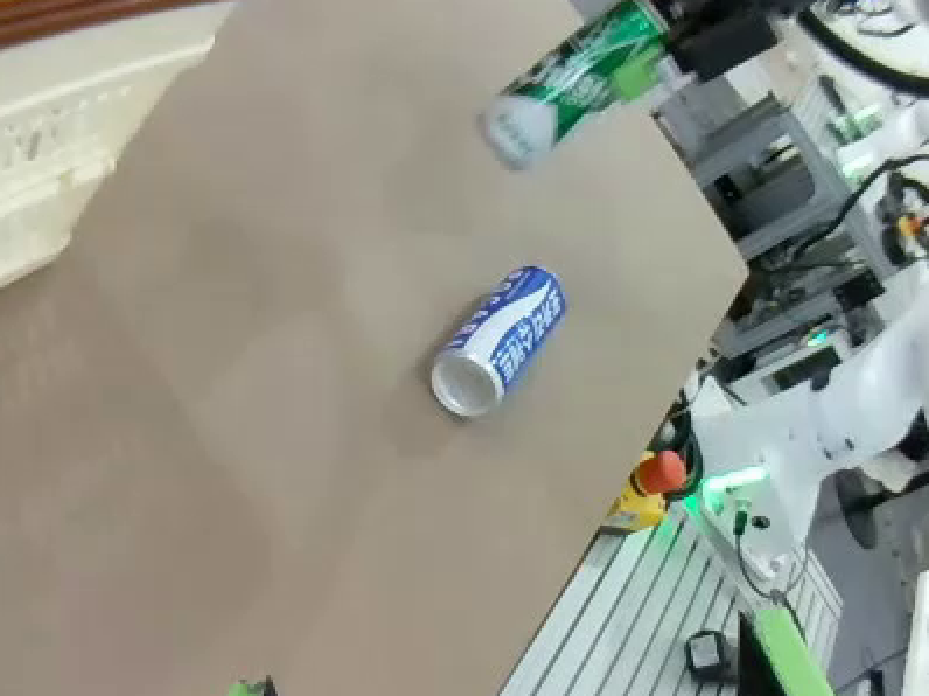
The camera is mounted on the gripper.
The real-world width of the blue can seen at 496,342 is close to 5 cm.
